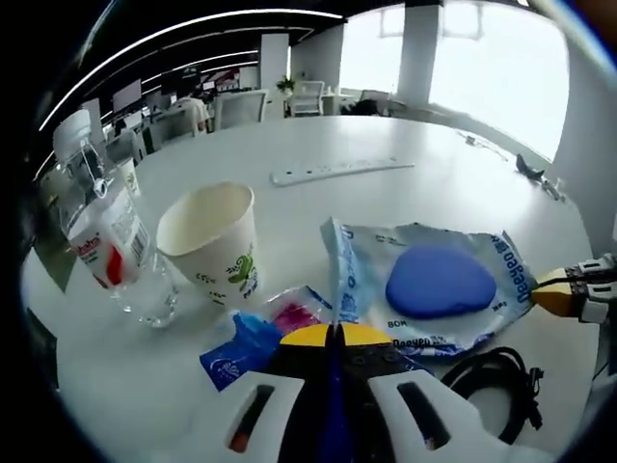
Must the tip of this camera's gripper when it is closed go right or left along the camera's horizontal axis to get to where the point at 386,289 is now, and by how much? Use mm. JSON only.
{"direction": "right", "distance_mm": 47}

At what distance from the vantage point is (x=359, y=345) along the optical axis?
0.083m

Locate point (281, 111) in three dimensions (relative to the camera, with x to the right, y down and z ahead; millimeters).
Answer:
(-661, -1789, 2441)

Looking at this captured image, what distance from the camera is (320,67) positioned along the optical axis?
3.556 metres

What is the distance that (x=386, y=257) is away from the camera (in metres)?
0.174

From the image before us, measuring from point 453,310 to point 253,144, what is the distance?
0.536m

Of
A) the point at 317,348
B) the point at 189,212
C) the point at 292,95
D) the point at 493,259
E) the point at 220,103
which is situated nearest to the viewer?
the point at 317,348

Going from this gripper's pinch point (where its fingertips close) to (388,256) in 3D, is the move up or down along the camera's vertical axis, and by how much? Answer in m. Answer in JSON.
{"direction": "up", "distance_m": 0.034}

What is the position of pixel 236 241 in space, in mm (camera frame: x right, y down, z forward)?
(-52, 2, 107)

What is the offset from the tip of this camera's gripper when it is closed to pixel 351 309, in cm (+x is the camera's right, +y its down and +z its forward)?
(1.9, 0.0, 1.2)

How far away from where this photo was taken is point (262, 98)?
1209 millimetres

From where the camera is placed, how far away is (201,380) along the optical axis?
98mm

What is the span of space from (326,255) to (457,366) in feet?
0.510

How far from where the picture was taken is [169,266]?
0.557ft

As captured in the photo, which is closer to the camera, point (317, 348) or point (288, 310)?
point (317, 348)

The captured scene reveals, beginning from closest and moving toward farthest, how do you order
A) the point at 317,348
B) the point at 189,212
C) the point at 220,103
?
the point at 317,348, the point at 189,212, the point at 220,103

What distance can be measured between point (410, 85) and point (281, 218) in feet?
10.137

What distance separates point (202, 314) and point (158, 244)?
3.16 inches

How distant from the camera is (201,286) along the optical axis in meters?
0.112

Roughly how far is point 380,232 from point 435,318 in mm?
94

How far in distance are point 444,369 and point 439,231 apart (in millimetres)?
136

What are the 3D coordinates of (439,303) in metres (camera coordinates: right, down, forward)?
(0.085, 0.050, 0.135)

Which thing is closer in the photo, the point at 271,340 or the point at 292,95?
the point at 271,340

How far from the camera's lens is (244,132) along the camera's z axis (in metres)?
0.579

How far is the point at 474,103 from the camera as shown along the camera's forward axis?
1.461 m

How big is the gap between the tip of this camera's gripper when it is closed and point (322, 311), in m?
0.012

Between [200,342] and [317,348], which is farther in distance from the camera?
[200,342]
